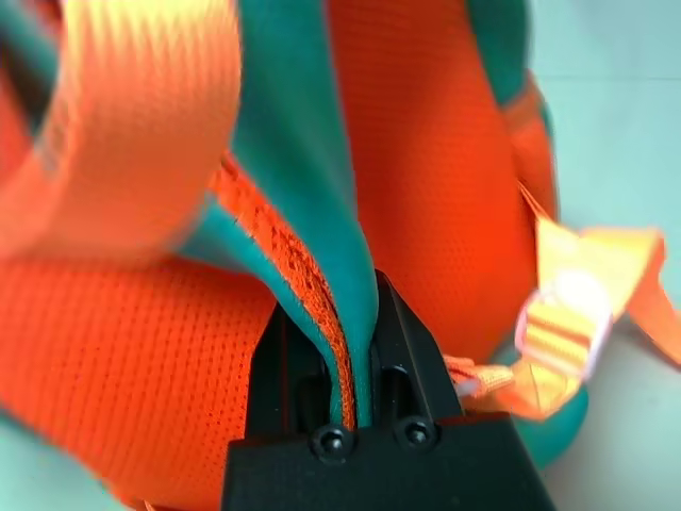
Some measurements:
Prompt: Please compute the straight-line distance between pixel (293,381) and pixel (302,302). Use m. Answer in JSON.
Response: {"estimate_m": 0.016}

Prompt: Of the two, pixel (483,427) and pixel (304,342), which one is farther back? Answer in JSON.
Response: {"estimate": "pixel (304,342)"}

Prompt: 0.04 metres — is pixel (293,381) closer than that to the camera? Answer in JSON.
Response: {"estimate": false}

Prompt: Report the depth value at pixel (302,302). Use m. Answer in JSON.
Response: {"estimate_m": 0.087}

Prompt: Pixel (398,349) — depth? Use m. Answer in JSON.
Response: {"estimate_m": 0.091}

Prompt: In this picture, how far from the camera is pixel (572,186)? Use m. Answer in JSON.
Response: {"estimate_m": 0.303}

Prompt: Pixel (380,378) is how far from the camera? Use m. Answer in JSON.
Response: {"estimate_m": 0.088}

